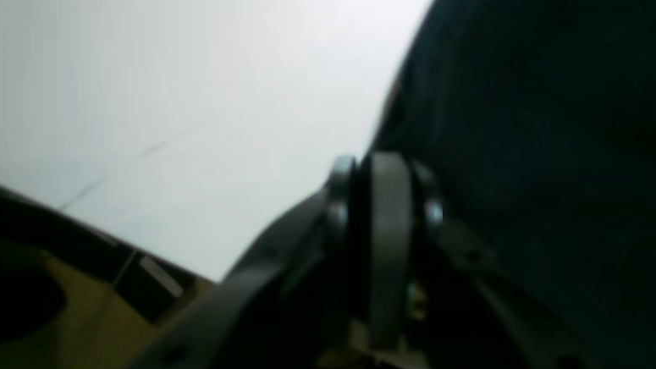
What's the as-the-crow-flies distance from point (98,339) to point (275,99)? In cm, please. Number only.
87.9
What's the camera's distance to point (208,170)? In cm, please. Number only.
13.4
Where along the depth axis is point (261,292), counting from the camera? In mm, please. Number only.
74
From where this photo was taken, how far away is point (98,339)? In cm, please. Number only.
85.6
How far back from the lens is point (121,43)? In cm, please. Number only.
13.5
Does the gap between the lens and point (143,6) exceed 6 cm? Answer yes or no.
yes
